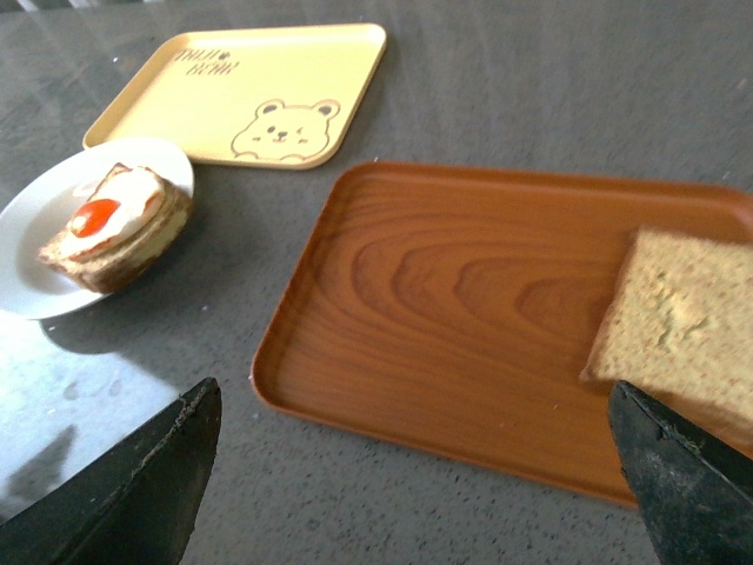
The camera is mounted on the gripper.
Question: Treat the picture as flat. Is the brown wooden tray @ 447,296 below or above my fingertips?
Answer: above

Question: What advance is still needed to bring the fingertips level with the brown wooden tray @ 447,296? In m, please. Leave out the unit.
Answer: 0.200

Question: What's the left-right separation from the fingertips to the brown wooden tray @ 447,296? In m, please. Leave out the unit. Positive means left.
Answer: -0.040

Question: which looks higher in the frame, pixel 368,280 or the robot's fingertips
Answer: pixel 368,280

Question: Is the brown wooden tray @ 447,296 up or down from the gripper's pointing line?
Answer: down

